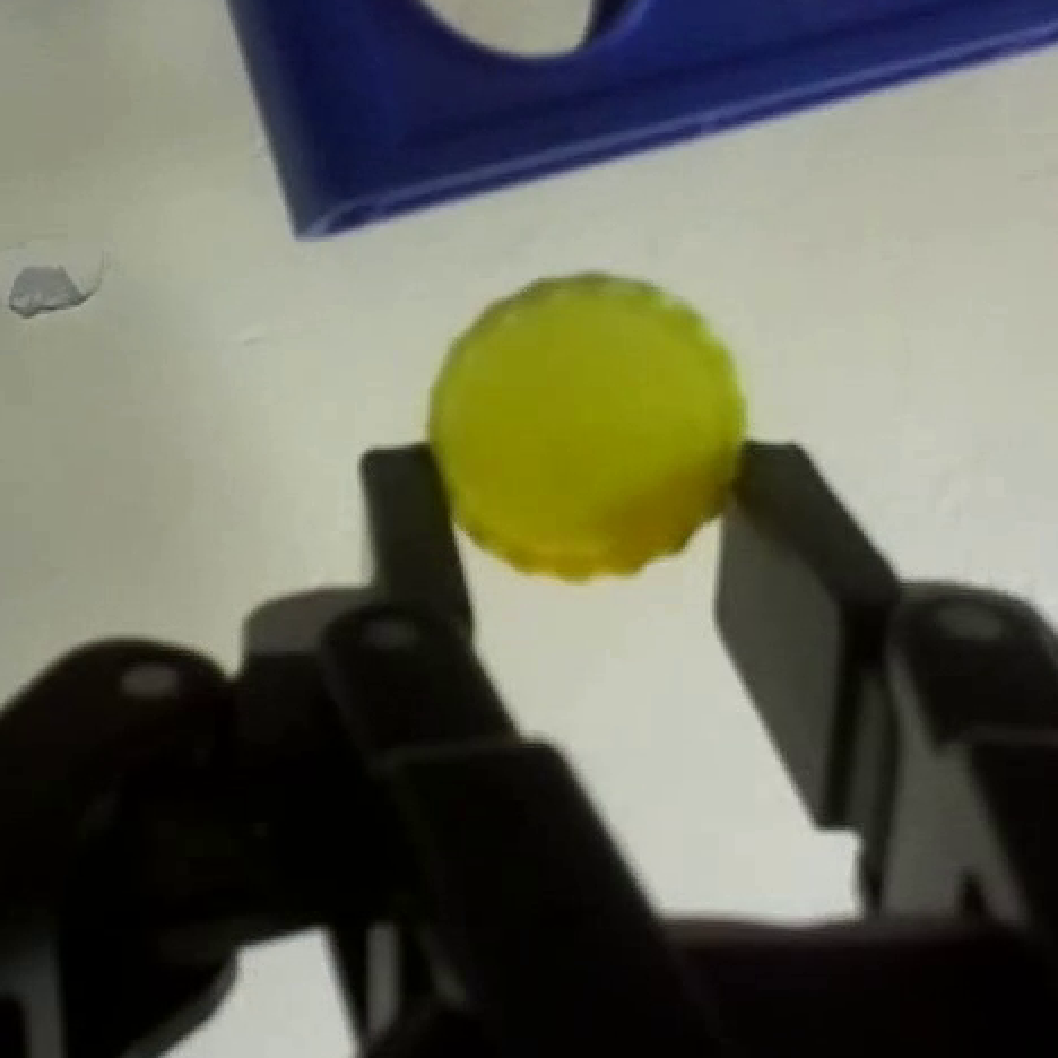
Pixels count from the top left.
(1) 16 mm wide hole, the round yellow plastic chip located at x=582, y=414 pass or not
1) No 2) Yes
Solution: 1)
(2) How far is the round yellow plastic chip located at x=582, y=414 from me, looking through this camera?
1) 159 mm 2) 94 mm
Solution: 1)
